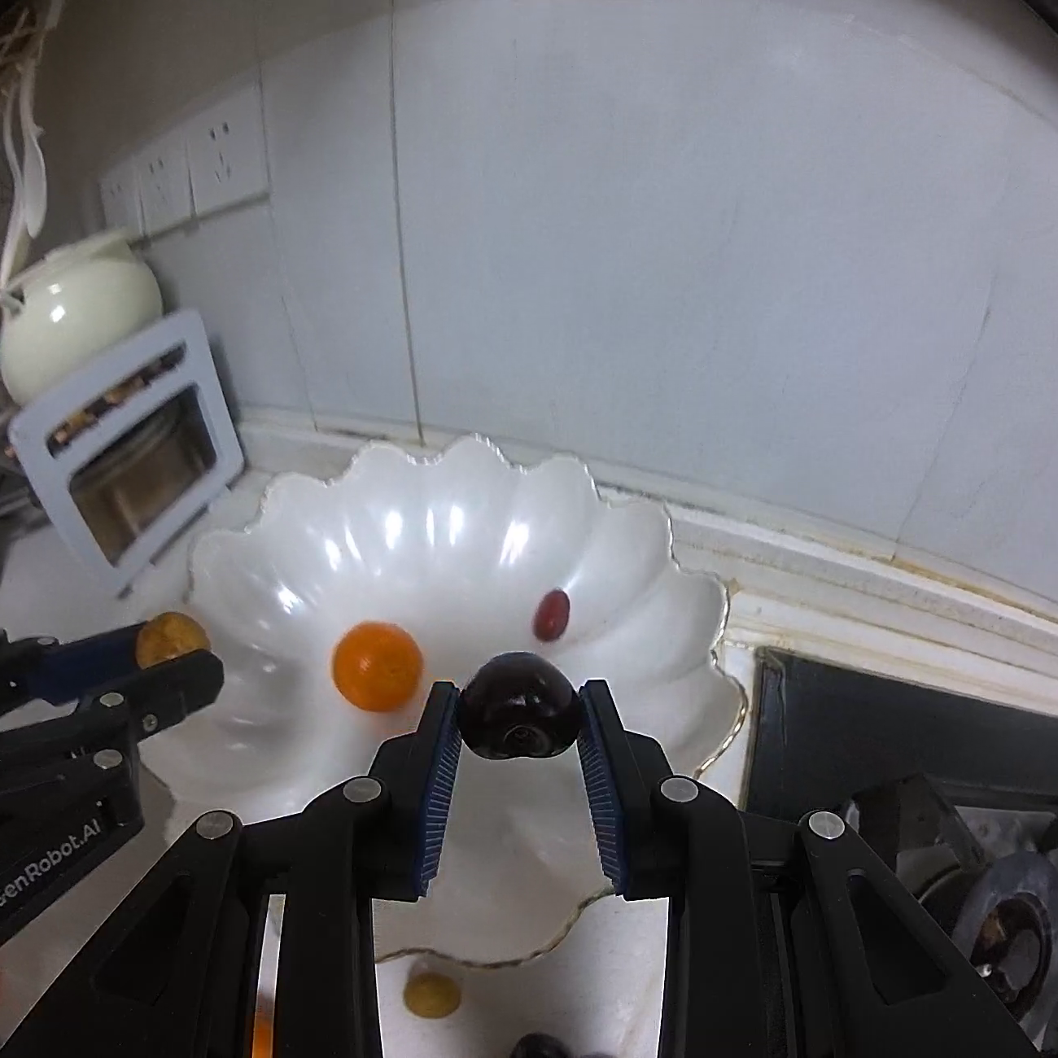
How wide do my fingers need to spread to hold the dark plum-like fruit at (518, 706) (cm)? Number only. 2.8
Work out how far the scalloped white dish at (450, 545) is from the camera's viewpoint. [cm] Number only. 31.0
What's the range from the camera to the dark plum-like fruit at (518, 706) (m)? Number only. 0.105
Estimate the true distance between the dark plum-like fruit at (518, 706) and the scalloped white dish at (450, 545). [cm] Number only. 21.3
